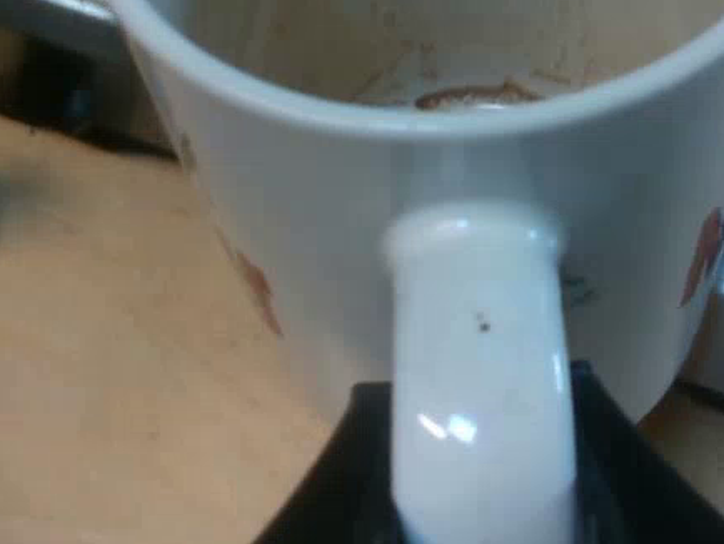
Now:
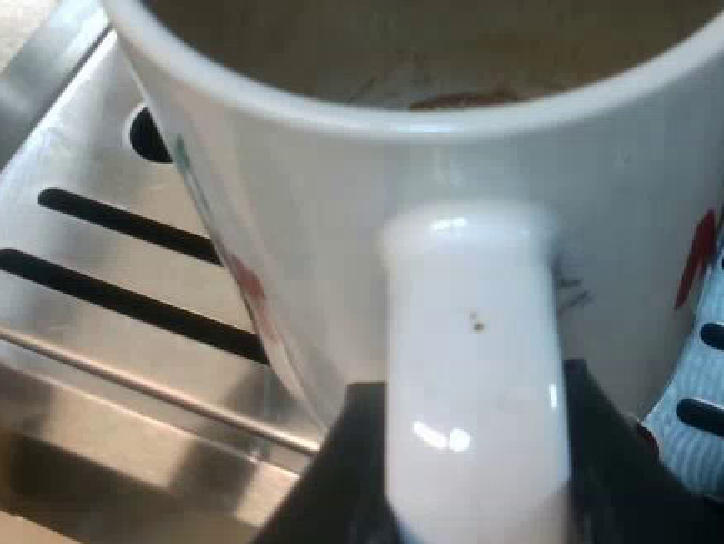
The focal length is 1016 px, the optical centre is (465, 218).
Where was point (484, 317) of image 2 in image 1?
moved
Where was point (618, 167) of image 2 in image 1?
moved
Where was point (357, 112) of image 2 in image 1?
moved
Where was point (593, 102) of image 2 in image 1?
moved
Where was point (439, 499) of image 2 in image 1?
moved
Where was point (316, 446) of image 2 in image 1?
hidden
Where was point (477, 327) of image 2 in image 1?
moved
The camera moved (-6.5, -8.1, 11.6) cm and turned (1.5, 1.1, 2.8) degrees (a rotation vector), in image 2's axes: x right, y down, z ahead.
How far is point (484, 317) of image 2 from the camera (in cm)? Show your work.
In image 1: it moved, so can't triangulate
Depth by eye ~ 9.5 cm
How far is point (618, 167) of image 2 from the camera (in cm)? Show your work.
In image 1: it moved, so can't triangulate
Depth by eye ~ 10.4 cm
